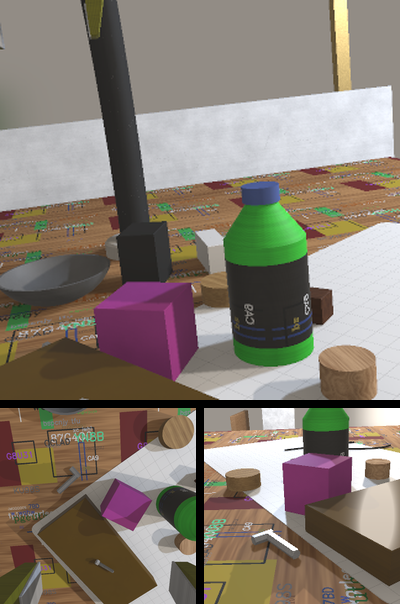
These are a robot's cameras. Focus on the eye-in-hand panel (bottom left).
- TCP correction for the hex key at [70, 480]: left by 5.1 cm, up by 1.9 cm
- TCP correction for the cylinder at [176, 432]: right by 12.7 cm, up by 9.9 cm
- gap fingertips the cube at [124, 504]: 21.0 cm
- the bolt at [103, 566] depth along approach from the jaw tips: 23.2 cm
